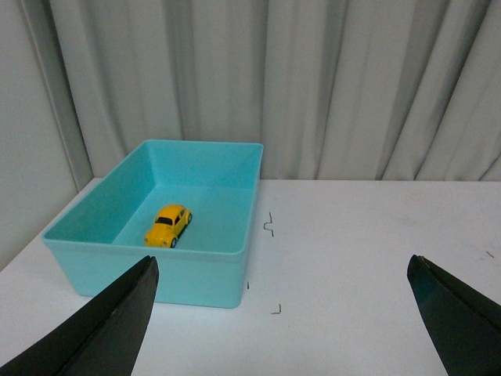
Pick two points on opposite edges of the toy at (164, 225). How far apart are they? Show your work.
True size: about 4.5 cm
Opposite edges: (155, 220), (180, 235)
Size in pixels = sqrt((180 - 155)^2 + (235 - 220)^2) = 29 px
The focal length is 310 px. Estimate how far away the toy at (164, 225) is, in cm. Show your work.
Depth = focal length * true size / size in pixels = 310 * 4.5 / 29 = 48.1 cm
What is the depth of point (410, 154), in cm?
62.8
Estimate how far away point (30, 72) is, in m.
0.503
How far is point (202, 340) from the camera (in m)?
0.361
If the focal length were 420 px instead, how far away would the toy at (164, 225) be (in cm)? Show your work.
Depth = focal length * true size / size in pixels = 420 * 4.5 / 29 = 65.2 cm
